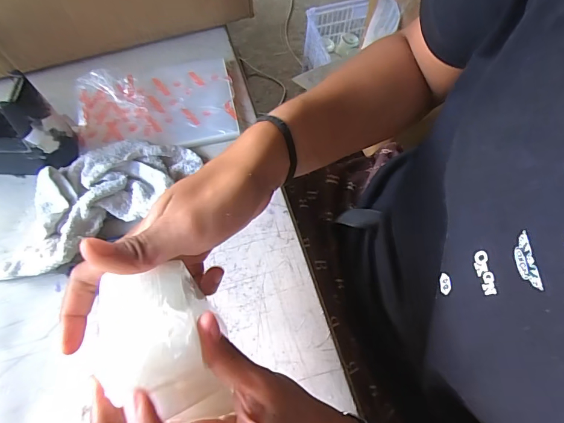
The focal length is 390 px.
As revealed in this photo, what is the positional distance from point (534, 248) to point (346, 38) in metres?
1.303

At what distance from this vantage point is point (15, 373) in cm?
34.8

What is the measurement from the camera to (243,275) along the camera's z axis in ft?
1.241

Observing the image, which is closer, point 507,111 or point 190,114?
point 507,111

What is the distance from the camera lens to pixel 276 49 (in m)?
1.563

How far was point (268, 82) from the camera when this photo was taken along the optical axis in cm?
147.9

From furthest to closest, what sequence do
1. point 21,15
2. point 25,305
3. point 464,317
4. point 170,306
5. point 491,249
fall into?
point 21,15, point 25,305, point 464,317, point 491,249, point 170,306

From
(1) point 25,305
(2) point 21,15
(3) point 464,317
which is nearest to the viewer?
(3) point 464,317

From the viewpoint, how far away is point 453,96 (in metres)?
0.315

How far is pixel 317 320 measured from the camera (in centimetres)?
36.1

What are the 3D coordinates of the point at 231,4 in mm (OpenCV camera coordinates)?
(-63, -257, 480)

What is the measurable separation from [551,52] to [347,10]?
4.110ft

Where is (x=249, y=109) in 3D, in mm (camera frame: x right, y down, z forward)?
(-39, -123, 464)

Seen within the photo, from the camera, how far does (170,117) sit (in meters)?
0.441

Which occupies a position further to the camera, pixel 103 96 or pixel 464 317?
pixel 103 96

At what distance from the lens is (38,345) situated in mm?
358

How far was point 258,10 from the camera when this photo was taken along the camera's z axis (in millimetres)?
1649

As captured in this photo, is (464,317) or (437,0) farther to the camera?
(437,0)

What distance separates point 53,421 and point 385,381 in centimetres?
32.0

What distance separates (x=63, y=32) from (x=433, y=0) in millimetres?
396

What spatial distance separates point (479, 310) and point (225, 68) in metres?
0.385

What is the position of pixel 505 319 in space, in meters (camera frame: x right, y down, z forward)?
(0.129, 0.062, 0.223)

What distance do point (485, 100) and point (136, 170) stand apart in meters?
0.333
